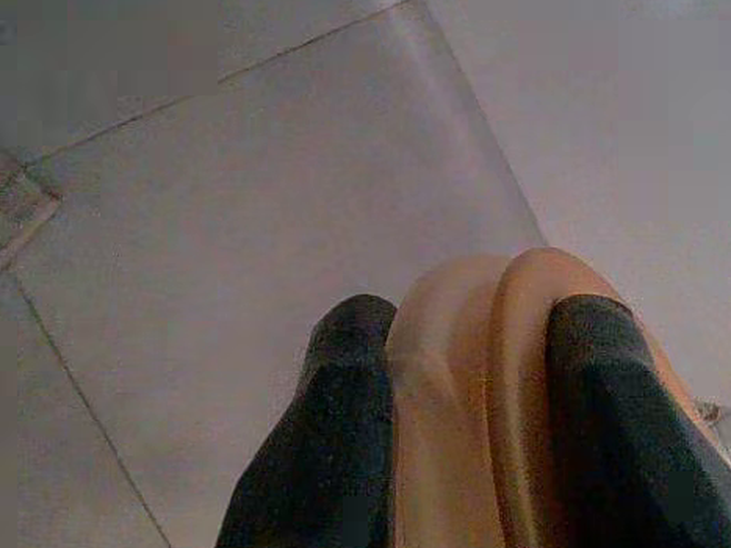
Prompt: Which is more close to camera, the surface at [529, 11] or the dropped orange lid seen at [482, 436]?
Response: the dropped orange lid seen at [482, 436]

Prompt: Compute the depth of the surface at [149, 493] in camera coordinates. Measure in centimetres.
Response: about 67.0 centimetres

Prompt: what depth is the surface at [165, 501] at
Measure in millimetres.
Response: about 671 millimetres

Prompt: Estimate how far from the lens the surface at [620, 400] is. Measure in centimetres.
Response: about 6.4 centimetres

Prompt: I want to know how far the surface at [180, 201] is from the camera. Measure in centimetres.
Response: about 70.3 centimetres

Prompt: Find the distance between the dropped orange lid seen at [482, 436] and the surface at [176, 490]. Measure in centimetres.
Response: about 66.7 centimetres

